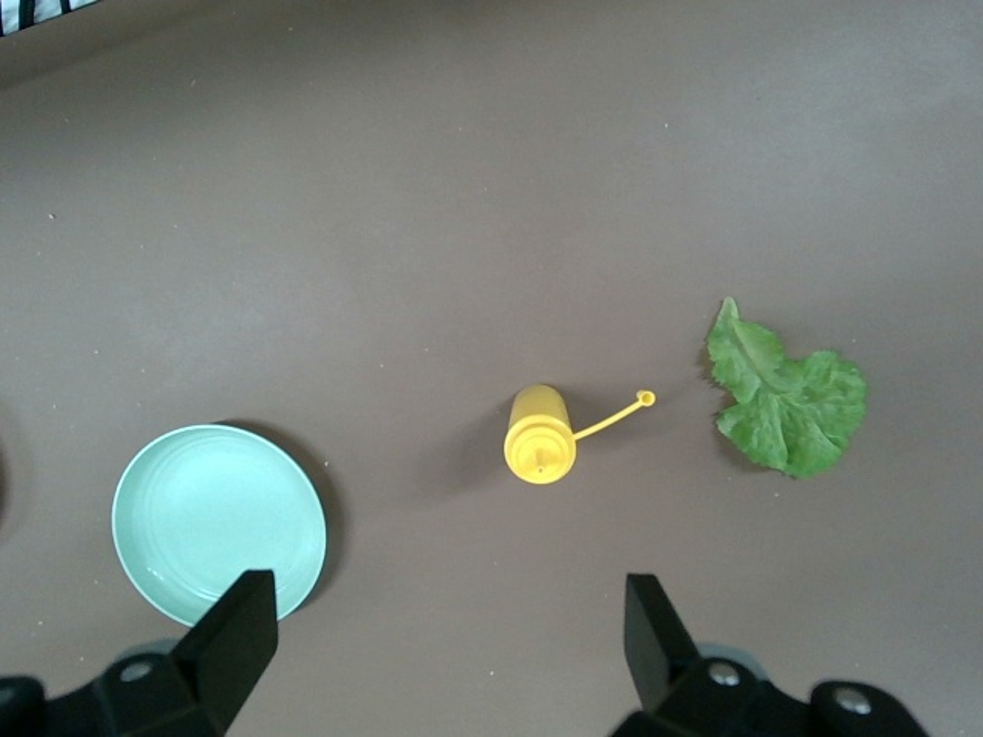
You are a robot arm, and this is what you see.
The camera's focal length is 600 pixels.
**Question:** In image coordinates where x increases rightward, what sign, negative or positive, does the horizontal displacement from the yellow squeeze bottle at (541, 441) to the leaf have?
**Answer:** Positive

**Question:** Which way would a fan aimed from the yellow squeeze bottle at (541, 441) at the leaf push the air, left or right as seen by the camera?
**Answer:** Right

